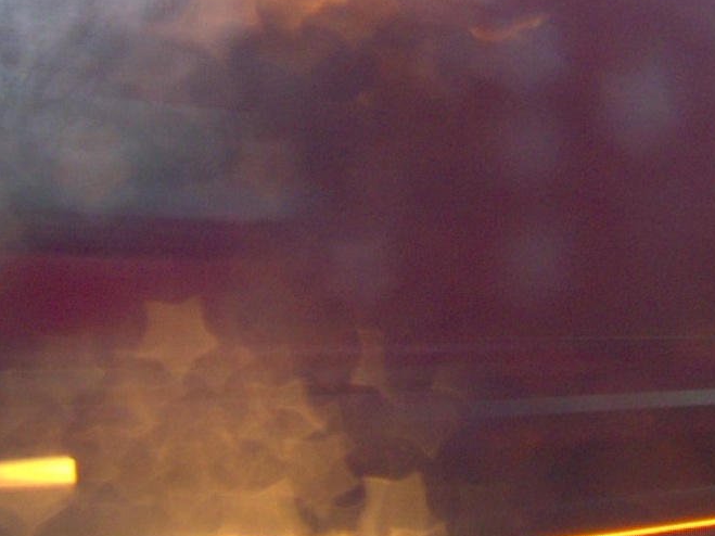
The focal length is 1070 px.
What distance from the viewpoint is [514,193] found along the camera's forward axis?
3.48 meters

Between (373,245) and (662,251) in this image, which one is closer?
(373,245)

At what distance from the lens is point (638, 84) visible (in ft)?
13.9

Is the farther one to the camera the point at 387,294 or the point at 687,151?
the point at 687,151

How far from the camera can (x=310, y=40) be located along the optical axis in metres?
4.13

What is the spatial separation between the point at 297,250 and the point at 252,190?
1.86 feet

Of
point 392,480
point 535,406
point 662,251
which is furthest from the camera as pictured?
point 662,251

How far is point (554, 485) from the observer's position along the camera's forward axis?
388 centimetres

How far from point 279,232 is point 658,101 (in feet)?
5.15

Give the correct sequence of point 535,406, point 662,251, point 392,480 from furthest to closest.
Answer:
1. point 662,251
2. point 535,406
3. point 392,480

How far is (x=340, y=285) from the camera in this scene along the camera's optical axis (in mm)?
3577

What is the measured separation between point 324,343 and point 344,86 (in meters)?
2.13

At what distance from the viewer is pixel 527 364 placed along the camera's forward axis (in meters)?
3.78

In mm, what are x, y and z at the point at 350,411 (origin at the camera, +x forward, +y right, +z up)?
(3525, -27, -456)

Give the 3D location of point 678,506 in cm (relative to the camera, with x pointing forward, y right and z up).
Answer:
(444, 127, -92)

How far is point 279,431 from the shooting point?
3788 mm

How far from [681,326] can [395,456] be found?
145 centimetres

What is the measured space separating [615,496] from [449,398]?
0.88 meters

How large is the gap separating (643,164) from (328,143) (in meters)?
2.12

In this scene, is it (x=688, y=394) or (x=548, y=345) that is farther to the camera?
(x=688, y=394)

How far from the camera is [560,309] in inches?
156

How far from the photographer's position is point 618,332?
4.14 meters

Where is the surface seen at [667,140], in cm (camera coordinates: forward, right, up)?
(431, 118, 47)
